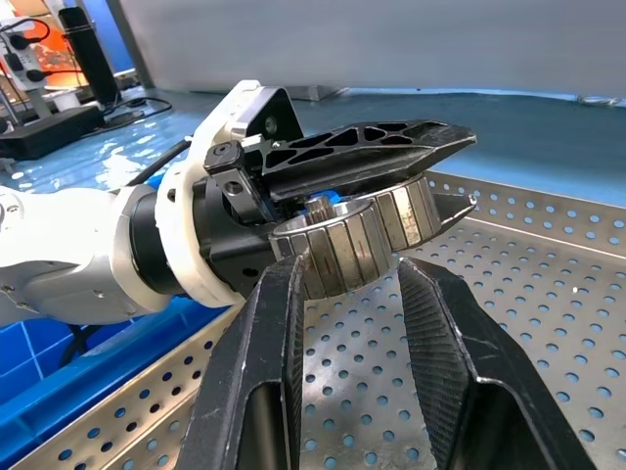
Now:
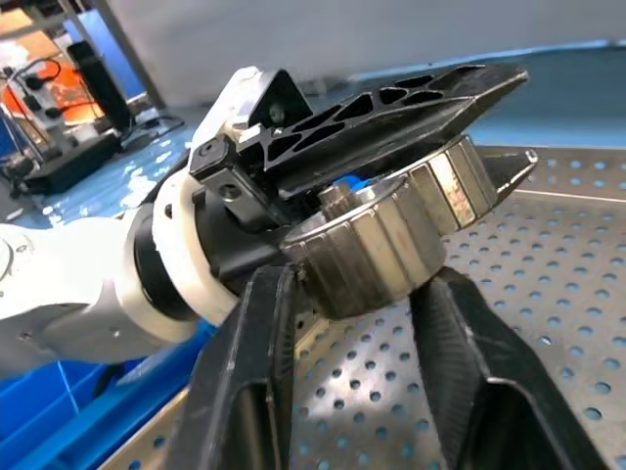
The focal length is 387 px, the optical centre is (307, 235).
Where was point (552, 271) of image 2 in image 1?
[497, 297]
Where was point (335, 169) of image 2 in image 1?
[320, 184]
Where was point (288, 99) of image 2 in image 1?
[282, 114]
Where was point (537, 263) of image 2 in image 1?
[485, 288]
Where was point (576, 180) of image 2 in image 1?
[529, 219]
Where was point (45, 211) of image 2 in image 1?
[15, 176]
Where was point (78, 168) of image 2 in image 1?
[56, 137]
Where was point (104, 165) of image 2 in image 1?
[83, 137]
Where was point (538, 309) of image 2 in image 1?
hidden
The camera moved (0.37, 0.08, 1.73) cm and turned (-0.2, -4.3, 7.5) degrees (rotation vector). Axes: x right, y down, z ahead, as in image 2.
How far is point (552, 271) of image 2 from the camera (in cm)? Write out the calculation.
Same point in image 1: (497, 297)
Lens distortion: small
With the camera's turn undone = (497, 297) rotated by (0.2, 4.3, -7.5) degrees = (541, 270)
Shift in x = 541 - 552 = -11 px
Pixels from centre = 541 - 307 = 234 px
Depth = (focal length * move right - pixels from centre * move ahead) / shift = (387 * 0.37 - 234 * 1.73) / (-11) = (143.19 - 404.82) / (-11) = -261.63 / (-11) = 23.8 cm
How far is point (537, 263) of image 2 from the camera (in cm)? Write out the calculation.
Same point in image 1: (485, 288)
Lens distortion: small
With the camera's turn undone = (485, 288) rotated by (0.2, 4.3, -7.5) degrees = (527, 262)
Shift in x = 527 - 537 = -10 px
Pixels from centre = 527 - 307 = 220 px
Depth = (focal length * move right - pixels from centre * move ahead) / shift = (387 * 0.37 - 220 * 1.73) / (-10) = (143.19 - 380.6) / (-10) = -237.41 / (-10) = 23.7 cm
